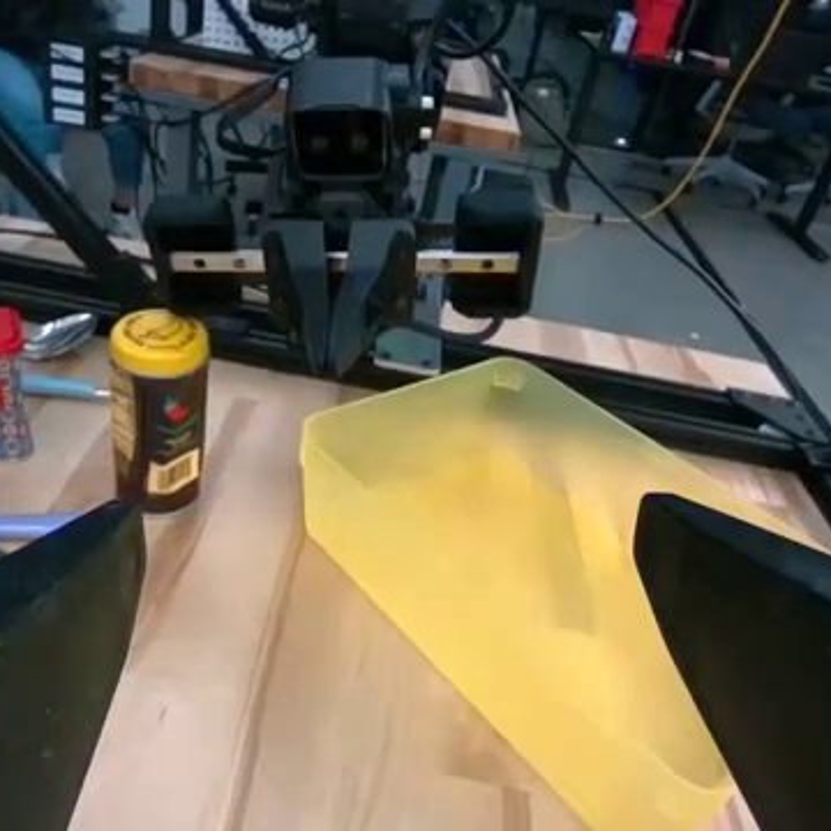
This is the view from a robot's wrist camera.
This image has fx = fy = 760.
Q1. Panning which way, right or left, would be sensible if you want the yellow-lidded jar centred in the shot?
A. right B. left
A1. B

Q2. Seen from the wrist camera, if a straight sideways move brings the gripper against the yellow-lidded jar, which side of the yellow-lidded jar, right or left, gets touched?
A. right B. left
A2. A

